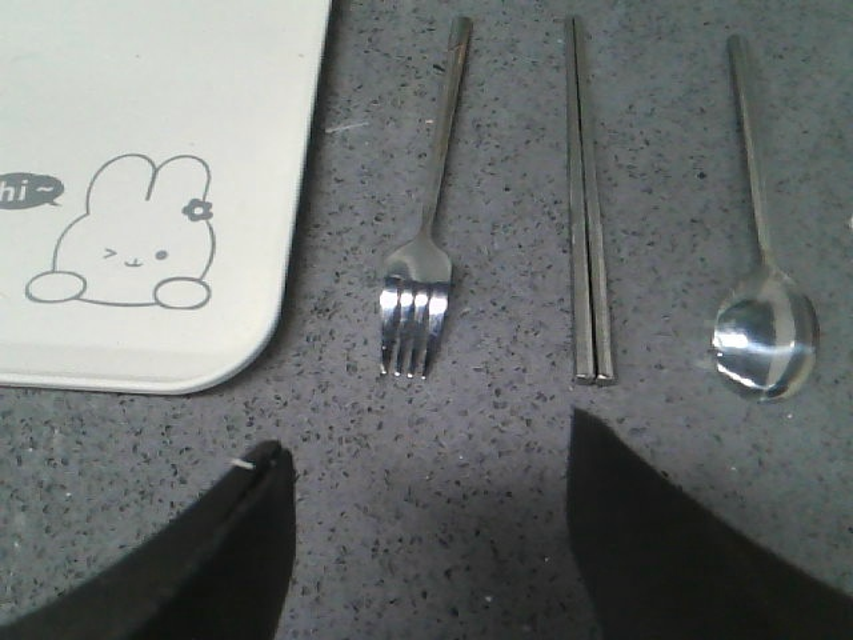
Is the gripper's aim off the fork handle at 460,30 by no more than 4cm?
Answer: No.
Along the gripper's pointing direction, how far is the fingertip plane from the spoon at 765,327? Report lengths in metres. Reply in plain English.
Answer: Ignoring sideways offset, the spoon at 765,327 is ahead of the fingertips along the approach axis by 0.128m.
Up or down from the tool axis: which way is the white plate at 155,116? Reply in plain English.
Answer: For pointing at the white plate at 155,116, the required vertical shift in the end effector's frame is up.
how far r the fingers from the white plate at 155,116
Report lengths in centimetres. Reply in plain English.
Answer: Straight-line range from the fingertips to the white plate at 155,116: 23.5cm.
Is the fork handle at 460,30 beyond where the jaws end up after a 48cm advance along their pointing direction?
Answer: No.
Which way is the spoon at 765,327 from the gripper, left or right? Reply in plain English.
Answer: Relative to the end effector, the spoon at 765,327 falls on the right.
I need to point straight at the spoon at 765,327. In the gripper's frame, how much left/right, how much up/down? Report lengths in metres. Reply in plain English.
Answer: The sideways and vertical offset from the gripper's axis to the spoon at 765,327 is 0.122m right and 0.022m down.
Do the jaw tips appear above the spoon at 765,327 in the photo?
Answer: No.
